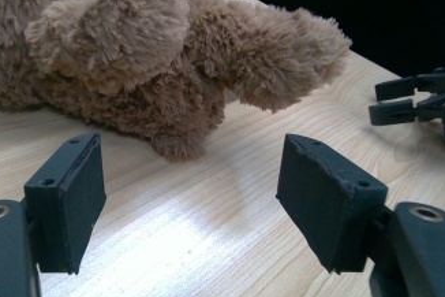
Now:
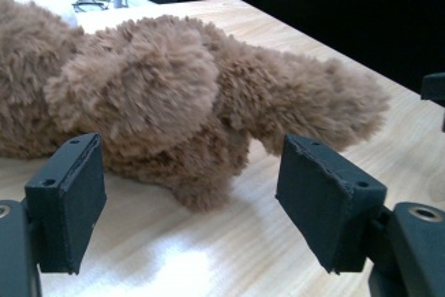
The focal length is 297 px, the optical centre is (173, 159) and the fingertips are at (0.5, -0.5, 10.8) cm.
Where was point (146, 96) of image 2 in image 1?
[120, 25]
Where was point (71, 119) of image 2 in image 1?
[51, 56]
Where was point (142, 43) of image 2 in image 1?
out of view
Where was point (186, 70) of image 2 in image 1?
[157, 0]
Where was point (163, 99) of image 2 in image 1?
[136, 27]
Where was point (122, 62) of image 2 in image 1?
out of view
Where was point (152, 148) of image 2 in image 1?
[127, 82]
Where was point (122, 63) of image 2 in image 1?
out of view
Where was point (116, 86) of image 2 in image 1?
[92, 17]
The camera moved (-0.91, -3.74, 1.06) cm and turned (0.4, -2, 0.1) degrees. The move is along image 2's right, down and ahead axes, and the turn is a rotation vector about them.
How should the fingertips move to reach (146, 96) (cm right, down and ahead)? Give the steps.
Match in image 1: (120, 25)
Lens distortion: small
With the camera's turn undone = (120, 25) rotated by (-0.4, 2, -0.1) degrees = (131, 28)
Disparity in y = 28 - 96 = -68 px
Pixels from centre = 28 - 159 = -131 px
Depth = (focal length * move down - pixels from centre * move ahead) / disparity = (297 * (-3.74) - (-131) * 1.06) / (-68) = (-1110.78 - (-138.86)) / (-68) = -971.92 / (-68) = 14.3 cm
Right of the camera = (x - centre x) * depth / focal length = (146 - 173) * 14.3 / 297 = -1.3 cm
Down from the camera = (y - centre y) * depth / focal length = (96 - 159) * 14.3 / 297 = -3.0 cm
Offset = (right, down, depth) - fingertips = (-1.3, -3.0, 14.3) - (0.5, -0.5, 10.8) = (-1.8, -2.5, 3.5) cm
Would the fingertips close on that exact spot? no
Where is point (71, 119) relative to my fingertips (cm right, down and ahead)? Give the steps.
Match in image 1: (51, 56)
Lens distortion: small
With the camera's turn undone = (51, 56) rotated by (-0.4, 2, -0.1) degrees = (63, 60)
Disparity in y = 60 - 119 = -59 px
Pixels from centre = 60 - 159 = -99 px
Depth = (focal length * move down - pixels from centre * move ahead) / disparity = (297 * (-3.74) - (-99) * 1.06) / (-59) = (-1110.78 - (-104.94)) / (-59) = -1005.84 / (-59) = 17.0 cm
Right of the camera = (x - centre x) * depth / focal length = (71 - 173) * 17.0 / 297 = -5.8 cm
Down from the camera = (y - centre y) * depth / focal length = (119 - 159) * 17.0 / 297 = -2.3 cm
Offset = (right, down, depth) - fingertips = (-5.8, -2.3, 17.0) - (0.5, -0.5, 10.8) = (-6.3, -1.8, 6.2) cm
Would the fingertips close on that exact spot? no
